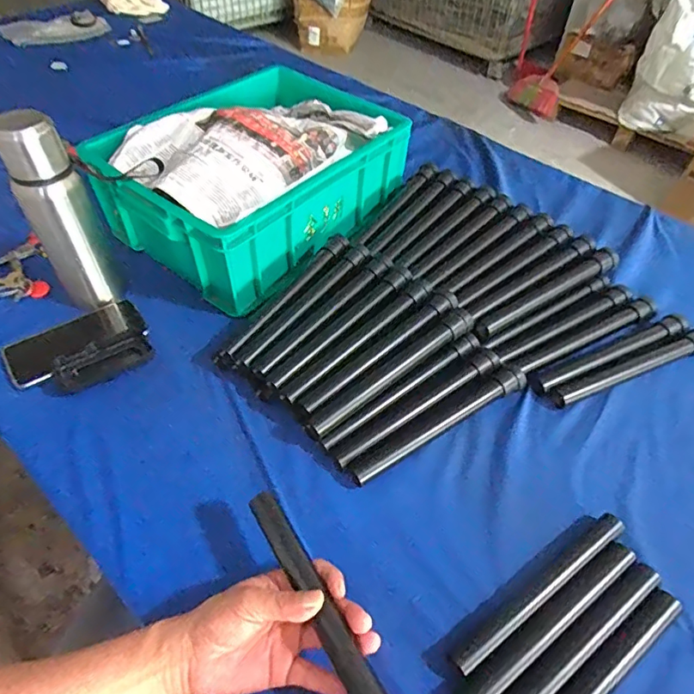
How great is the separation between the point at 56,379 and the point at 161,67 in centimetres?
102.2

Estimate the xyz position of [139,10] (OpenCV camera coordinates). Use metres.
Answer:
(-0.580, -0.942, 1.395)

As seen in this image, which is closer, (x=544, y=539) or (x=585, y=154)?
(x=544, y=539)

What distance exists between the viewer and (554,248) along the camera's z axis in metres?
0.711

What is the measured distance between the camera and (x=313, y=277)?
664 millimetres

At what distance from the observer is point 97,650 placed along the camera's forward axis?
379mm

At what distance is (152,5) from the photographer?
1.433 metres

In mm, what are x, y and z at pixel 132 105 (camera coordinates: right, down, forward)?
(-555, -627, 1290)

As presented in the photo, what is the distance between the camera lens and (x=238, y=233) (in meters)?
0.591

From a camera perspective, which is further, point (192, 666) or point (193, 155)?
point (193, 155)

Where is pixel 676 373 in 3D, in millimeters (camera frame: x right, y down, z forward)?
(424, 34, 623)

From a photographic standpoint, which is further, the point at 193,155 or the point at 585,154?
the point at 585,154

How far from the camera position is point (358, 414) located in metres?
0.556

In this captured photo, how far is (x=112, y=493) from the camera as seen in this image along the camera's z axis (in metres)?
0.500

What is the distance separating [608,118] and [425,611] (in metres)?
2.551

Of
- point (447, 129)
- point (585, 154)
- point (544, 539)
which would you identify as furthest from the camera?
point (585, 154)

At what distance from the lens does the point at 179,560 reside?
1.531 feet

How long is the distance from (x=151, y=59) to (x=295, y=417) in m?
1.172

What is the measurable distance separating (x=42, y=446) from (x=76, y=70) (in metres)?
1.058

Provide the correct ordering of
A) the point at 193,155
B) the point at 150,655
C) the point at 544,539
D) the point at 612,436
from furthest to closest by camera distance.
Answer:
the point at 193,155
the point at 612,436
the point at 544,539
the point at 150,655

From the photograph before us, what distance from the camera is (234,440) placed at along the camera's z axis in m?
0.551

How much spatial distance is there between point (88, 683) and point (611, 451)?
549 millimetres
